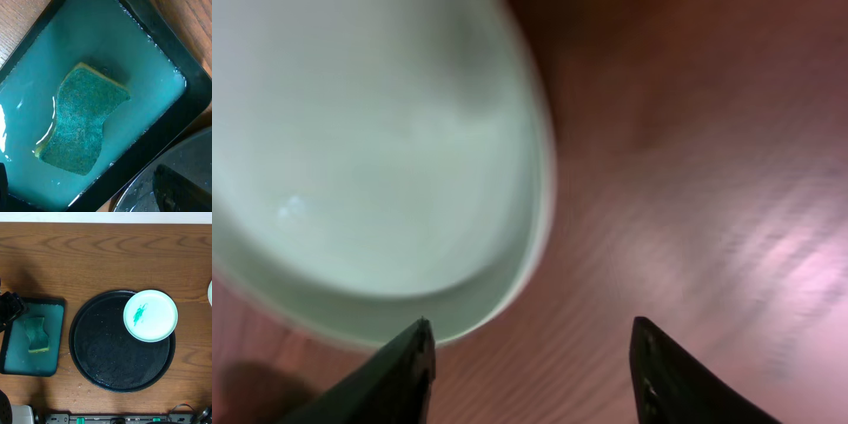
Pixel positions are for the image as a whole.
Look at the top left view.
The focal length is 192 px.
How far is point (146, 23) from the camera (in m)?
0.191
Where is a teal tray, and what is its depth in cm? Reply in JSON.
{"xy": [76, 188], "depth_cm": 26.6}
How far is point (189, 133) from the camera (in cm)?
26.6
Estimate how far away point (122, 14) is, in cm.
19.1
